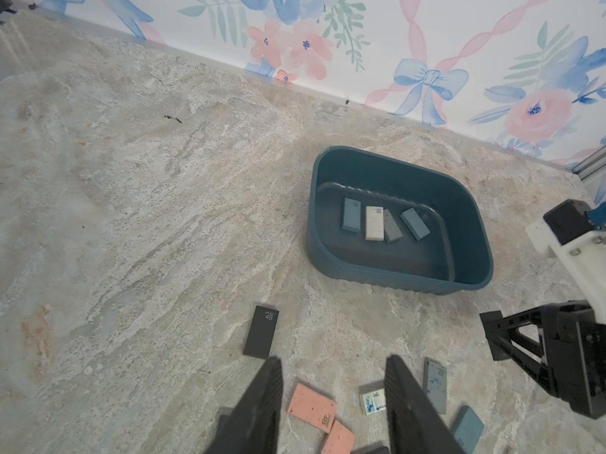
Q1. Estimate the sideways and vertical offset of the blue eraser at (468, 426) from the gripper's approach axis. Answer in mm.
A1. Right 144 mm, down 250 mm

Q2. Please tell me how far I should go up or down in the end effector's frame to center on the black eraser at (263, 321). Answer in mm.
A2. Down 142 mm

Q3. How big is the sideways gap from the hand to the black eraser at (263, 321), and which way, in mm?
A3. Left 74 mm

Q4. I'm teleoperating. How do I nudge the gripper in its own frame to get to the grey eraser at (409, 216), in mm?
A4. Right 112 mm, down 119 mm, forward 312 mm

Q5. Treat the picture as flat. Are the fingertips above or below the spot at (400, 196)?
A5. Below

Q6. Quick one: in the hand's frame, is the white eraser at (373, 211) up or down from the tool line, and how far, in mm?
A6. Down 99 mm

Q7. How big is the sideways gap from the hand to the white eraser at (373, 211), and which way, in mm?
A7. Right 53 mm

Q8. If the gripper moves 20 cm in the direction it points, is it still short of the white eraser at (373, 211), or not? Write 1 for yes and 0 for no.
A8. 1

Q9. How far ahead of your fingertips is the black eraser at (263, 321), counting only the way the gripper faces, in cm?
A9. 14.7 cm

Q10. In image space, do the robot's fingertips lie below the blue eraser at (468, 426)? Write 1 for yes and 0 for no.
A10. 0

